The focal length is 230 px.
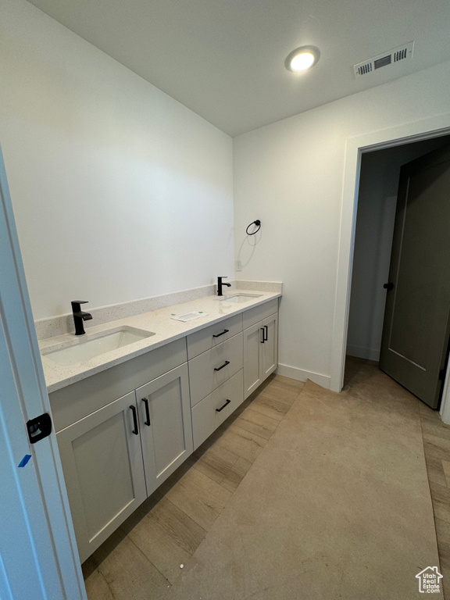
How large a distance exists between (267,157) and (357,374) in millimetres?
2420

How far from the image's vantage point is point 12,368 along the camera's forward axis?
0.49 metres

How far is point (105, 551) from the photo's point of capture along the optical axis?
1.07 meters

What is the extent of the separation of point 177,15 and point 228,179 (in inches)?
51.7

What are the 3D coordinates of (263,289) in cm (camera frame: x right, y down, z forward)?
(42, -11, 251)

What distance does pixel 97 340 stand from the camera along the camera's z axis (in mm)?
1327

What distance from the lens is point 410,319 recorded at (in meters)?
2.12

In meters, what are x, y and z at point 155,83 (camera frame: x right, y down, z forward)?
(-0.48, -1.52, 1.62)

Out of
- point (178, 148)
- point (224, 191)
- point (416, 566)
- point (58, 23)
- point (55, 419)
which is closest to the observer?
point (55, 419)

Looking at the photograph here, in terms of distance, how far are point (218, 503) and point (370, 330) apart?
8.14 feet

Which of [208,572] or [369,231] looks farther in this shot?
[369,231]

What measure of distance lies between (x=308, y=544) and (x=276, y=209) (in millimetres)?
2361

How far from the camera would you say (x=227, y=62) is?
146 cm

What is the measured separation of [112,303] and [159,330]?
47 cm

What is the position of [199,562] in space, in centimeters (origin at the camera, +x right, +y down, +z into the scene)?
(-11, 116, 102)

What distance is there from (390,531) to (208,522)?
875mm

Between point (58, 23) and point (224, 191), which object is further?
point (224, 191)

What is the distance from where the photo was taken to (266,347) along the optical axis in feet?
7.41

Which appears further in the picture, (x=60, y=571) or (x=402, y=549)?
(x=402, y=549)

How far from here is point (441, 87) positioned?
5.00 ft

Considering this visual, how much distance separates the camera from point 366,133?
1788mm

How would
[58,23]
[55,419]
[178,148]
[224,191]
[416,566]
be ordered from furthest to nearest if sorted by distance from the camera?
[224,191] > [178,148] > [58,23] > [416,566] > [55,419]

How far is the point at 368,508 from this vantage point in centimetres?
122
